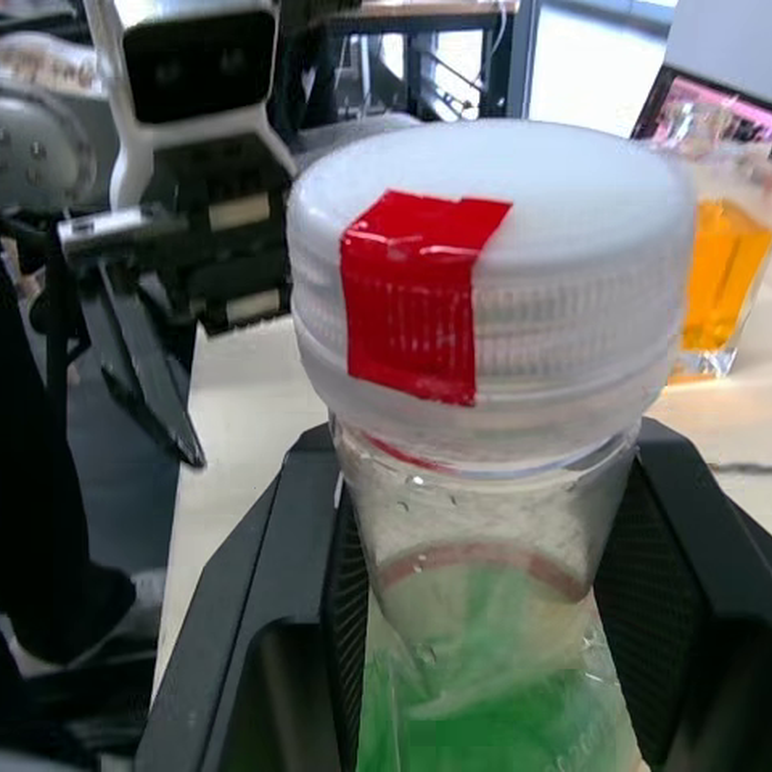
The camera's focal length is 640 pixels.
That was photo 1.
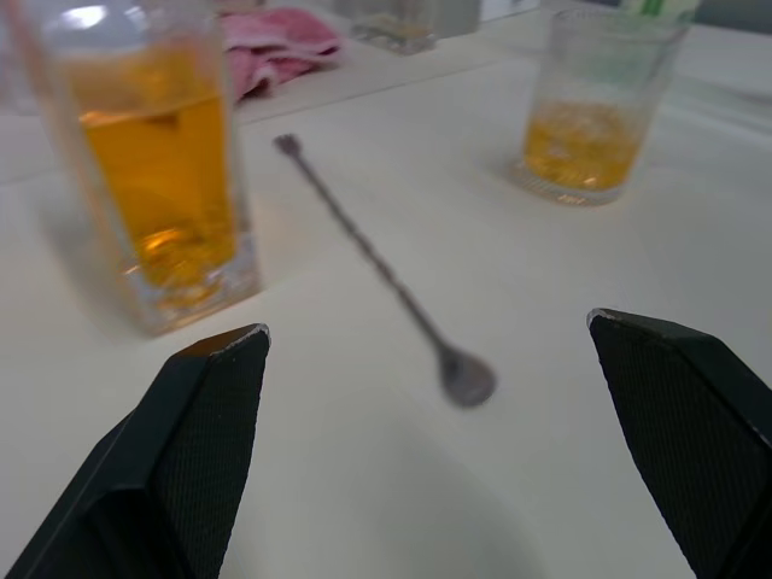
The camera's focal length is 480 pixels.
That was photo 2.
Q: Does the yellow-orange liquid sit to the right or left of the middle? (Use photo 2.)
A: right
